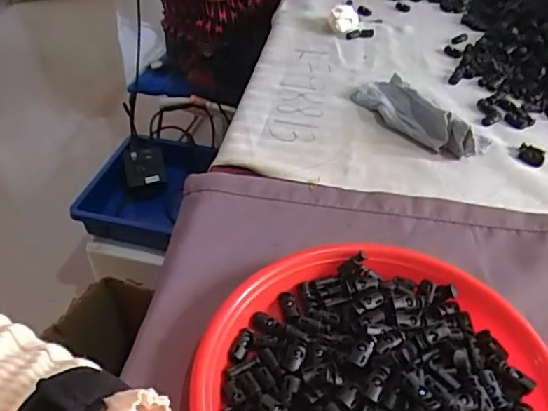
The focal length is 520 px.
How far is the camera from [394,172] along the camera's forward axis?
581 mm

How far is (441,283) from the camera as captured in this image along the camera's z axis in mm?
438

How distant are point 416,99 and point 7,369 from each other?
538mm

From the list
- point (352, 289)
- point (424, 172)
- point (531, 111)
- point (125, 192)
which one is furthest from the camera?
point (125, 192)

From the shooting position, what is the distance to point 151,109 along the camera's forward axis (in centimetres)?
114.1

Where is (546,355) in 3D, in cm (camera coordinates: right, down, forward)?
(19.9, 10.9, 38.1)

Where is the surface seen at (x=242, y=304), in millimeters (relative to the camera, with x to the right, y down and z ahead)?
(-25, 79, 420)

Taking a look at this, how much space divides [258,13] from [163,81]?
10.92 inches

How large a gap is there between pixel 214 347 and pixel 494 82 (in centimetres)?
54.6

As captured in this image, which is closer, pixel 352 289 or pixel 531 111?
pixel 352 289

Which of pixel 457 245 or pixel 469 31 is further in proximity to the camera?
pixel 469 31

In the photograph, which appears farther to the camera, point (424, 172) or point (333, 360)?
point (424, 172)

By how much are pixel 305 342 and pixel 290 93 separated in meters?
0.395

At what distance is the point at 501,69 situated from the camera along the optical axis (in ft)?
2.403

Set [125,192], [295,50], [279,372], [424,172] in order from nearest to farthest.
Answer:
[279,372] < [424,172] < [295,50] < [125,192]

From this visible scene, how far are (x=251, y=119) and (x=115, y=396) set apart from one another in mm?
479

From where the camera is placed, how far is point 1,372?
0.242 m

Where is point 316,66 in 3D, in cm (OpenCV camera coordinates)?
(6.1, -20.0, 75.7)

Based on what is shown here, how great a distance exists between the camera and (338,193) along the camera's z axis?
547mm

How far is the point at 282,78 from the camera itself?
0.726m

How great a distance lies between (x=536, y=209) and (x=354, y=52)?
1.234 feet

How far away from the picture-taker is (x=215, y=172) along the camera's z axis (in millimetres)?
572

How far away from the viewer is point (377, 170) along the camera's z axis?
0.585 m
